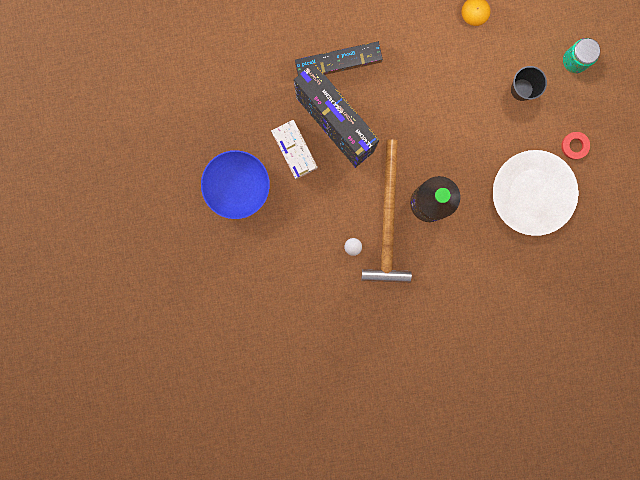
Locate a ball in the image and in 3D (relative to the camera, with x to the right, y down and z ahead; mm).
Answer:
[353, 246], at (75, 14, 2787)

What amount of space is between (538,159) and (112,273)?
99.4 cm

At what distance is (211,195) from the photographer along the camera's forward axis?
110.78 inches

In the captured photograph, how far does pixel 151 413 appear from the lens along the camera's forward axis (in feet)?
9.253

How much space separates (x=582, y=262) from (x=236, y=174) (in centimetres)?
80.6

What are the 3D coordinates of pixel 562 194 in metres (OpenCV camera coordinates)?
(0.547, -0.103, 2.821)

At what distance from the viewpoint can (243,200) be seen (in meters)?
2.825

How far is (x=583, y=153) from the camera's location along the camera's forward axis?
2812 millimetres

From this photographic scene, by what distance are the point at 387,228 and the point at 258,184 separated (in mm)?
307

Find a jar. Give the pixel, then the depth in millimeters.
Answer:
(581, 55), 2705 millimeters

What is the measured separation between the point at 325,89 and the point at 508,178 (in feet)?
1.719

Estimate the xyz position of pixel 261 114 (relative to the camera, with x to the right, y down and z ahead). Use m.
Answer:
(-0.132, -0.284, 2.833)

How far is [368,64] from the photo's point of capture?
282.1cm

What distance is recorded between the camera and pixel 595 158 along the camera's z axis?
9.287ft

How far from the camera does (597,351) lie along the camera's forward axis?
9.258 ft

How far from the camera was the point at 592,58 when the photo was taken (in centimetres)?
270.5
